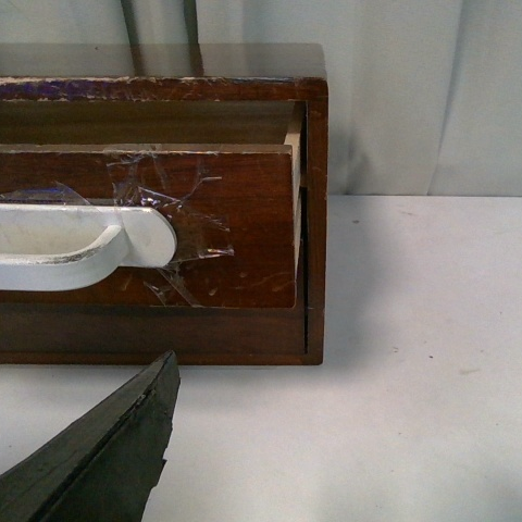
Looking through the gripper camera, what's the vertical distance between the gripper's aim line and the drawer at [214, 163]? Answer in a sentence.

The drawer is 0.7 inches up.

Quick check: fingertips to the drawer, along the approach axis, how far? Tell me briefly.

About 3.8 inches, forward only.

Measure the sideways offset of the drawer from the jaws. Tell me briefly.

Maybe 1.9 inches to the left.

